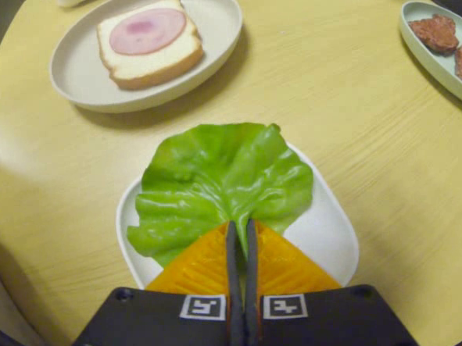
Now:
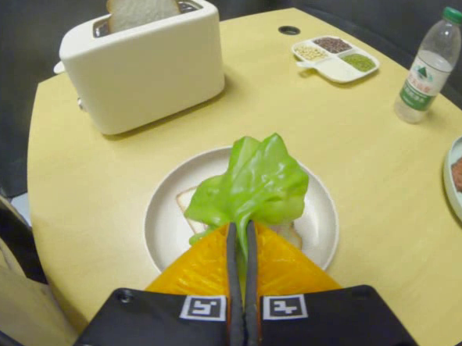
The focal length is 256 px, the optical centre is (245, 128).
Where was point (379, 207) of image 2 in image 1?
[312, 41]
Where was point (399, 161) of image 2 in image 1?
[342, 13]
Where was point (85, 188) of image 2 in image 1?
[39, 49]
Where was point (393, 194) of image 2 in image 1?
[332, 34]
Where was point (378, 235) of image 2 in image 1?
[309, 64]
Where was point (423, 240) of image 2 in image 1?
[375, 82]
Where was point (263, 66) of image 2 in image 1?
out of view
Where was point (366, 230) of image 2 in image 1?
[292, 58]
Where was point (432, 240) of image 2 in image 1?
[390, 84]
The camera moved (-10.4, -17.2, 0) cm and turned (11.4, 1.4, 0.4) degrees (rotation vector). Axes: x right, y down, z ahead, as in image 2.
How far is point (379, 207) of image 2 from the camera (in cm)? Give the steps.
Match in image 1: (312, 41)
Lens distortion: too large to triangulate
Estimated depth ≈ 28.0 cm
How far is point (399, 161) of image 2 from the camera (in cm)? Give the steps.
Match in image 1: (342, 13)
Lens distortion: too large to triangulate
Estimated depth ≈ 32.7 cm
